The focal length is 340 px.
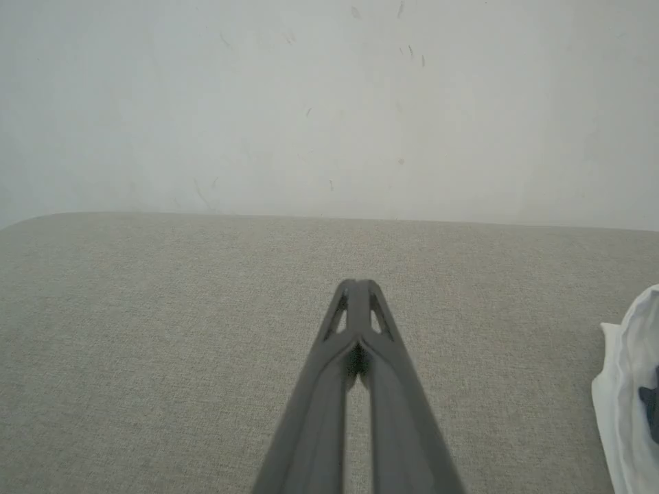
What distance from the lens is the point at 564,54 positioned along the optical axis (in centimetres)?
43.2

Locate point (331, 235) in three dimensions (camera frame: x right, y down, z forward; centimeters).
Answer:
(0.2, -1.4, 43.1)

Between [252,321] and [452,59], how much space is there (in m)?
0.442

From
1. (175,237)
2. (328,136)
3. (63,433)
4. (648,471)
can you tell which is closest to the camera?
(648,471)

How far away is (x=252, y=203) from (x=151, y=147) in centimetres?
20.9

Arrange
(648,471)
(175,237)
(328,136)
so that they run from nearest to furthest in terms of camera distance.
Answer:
1. (648,471)
2. (175,237)
3. (328,136)

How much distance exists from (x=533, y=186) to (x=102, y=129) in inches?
30.78

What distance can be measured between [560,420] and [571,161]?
464mm

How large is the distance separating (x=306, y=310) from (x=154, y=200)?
0.562m

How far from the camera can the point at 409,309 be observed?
11.93 inches

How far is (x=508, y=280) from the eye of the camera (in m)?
0.332

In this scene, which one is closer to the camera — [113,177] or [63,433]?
[63,433]

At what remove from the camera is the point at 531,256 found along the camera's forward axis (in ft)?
1.213

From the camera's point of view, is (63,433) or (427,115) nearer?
(63,433)

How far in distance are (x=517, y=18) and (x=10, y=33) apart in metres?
0.802

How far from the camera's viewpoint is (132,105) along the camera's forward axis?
61.6cm

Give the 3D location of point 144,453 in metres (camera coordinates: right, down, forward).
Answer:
(-0.117, 0.131, 0.222)

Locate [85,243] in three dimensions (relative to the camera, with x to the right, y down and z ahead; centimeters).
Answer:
(-31.5, -0.5, 46.2)

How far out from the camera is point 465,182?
0.568 m

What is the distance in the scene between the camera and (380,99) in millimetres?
520

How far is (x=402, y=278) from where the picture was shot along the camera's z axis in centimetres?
34.4

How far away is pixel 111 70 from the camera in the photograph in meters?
0.586

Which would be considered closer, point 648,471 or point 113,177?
point 648,471
